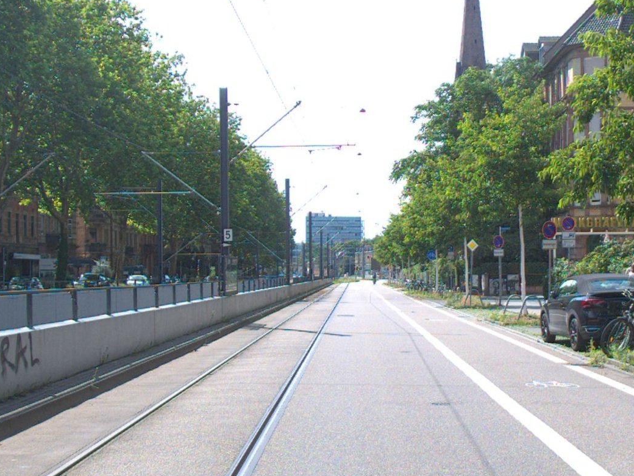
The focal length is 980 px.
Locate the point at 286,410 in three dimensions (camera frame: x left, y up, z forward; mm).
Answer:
(344, -1870, 11196)

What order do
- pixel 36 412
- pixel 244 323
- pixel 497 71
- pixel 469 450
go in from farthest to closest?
pixel 497 71 > pixel 244 323 > pixel 36 412 > pixel 469 450

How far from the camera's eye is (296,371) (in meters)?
15.8

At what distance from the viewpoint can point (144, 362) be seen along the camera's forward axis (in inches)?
643

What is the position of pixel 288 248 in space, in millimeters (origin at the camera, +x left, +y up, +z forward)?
(1767, -649, 61604)

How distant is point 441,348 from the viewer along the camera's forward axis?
69.4 feet

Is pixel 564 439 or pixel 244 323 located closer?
pixel 564 439

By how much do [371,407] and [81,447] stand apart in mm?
3696

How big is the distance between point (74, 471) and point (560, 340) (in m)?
16.8

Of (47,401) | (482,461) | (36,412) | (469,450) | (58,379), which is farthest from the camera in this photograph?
(58,379)

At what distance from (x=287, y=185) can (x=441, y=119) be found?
16924 mm

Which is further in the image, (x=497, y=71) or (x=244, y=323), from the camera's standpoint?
(x=497, y=71)

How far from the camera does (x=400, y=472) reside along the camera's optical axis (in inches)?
305

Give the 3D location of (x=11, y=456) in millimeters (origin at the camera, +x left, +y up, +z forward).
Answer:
(2655, -1811, 8692)

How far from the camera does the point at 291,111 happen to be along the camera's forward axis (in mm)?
31584

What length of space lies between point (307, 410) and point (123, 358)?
6327 millimetres

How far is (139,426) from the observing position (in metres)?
10.4

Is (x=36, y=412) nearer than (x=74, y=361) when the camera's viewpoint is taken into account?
Yes

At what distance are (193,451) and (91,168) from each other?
59773 millimetres

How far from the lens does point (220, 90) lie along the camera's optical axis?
31814mm

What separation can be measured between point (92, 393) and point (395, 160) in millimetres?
61820

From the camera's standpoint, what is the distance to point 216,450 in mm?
8763

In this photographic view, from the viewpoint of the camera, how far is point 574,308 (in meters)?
19.8
